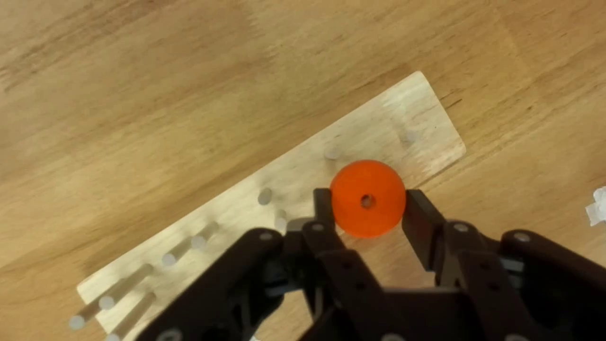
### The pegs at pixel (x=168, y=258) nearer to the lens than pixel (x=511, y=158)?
yes

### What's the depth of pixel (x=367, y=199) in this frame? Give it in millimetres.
162 millimetres

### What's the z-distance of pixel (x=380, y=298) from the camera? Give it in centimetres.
8.3 centimetres

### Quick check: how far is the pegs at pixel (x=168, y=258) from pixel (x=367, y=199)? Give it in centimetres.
9.9 centimetres

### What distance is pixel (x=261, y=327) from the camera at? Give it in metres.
0.200 metres

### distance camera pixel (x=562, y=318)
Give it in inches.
4.1 inches

